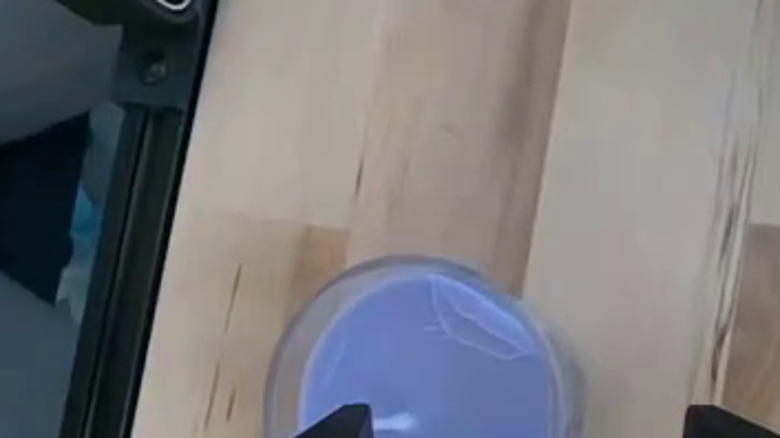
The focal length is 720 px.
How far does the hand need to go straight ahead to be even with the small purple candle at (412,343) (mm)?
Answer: The fingertips would draw level with the small purple candle at (412,343) after a forward move of 22 millimeters.
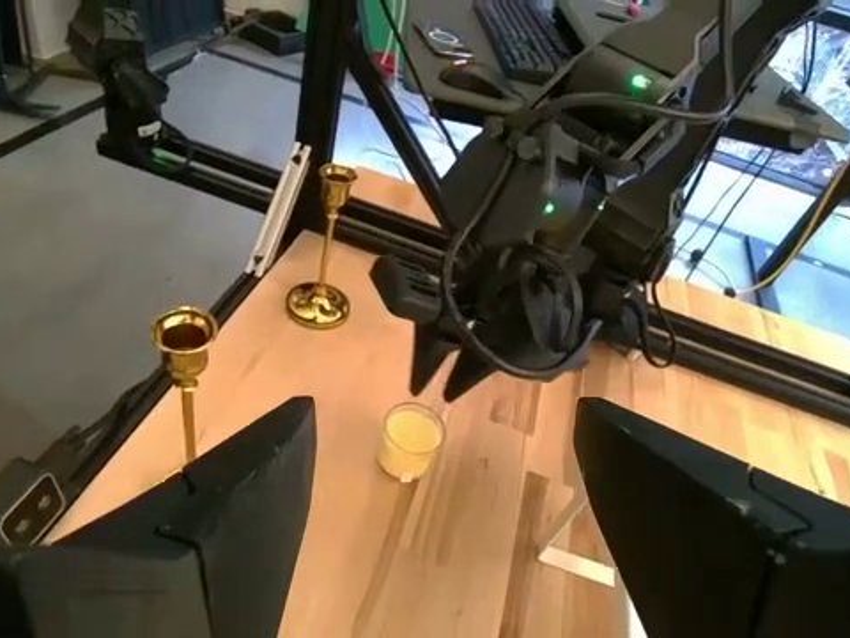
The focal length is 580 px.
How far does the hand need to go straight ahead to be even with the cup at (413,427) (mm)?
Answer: The fingertips would draw level with the cup at (413,427) after a forward move of 314 millimeters.
